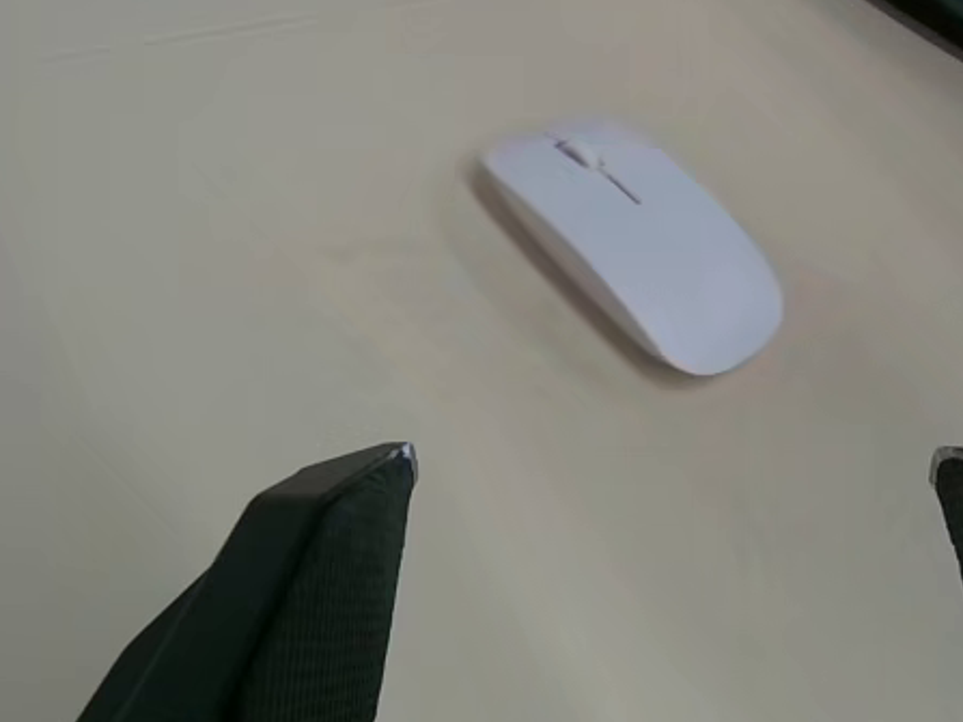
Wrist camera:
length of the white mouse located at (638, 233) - 11 centimeters
